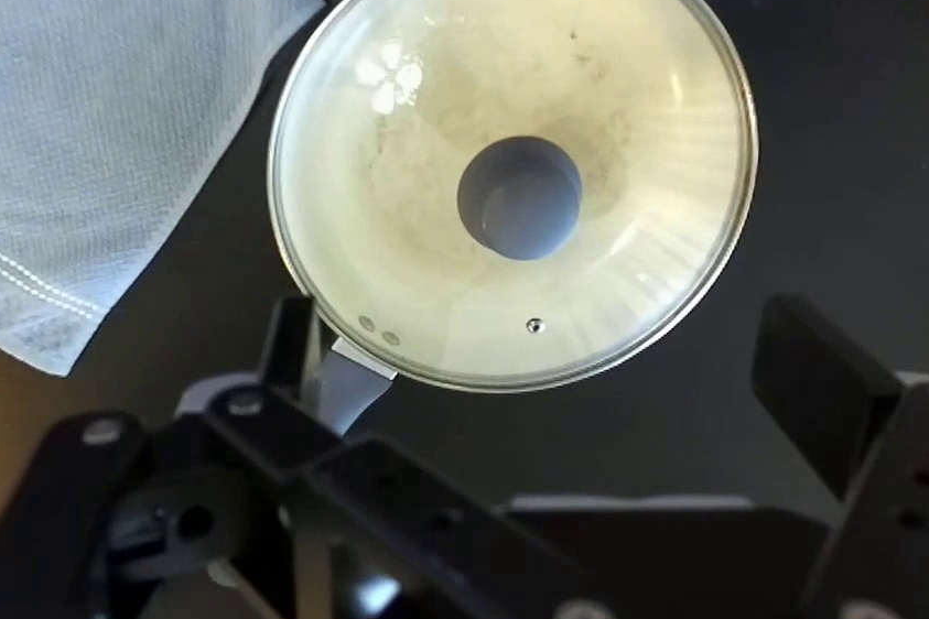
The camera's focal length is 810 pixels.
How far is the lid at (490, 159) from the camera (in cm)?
44.5
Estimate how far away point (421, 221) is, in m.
0.53
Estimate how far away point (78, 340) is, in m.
0.56
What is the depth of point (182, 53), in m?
0.49
